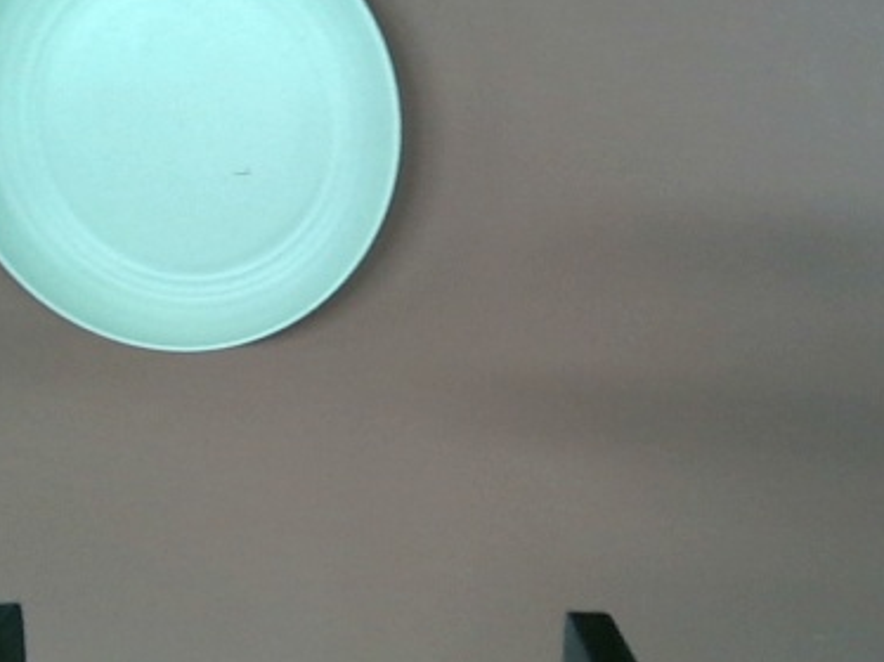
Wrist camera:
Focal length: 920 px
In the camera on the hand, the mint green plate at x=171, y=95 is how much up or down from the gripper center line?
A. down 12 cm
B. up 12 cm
B
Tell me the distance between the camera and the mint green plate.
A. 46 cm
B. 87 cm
A
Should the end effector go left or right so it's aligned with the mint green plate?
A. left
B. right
A
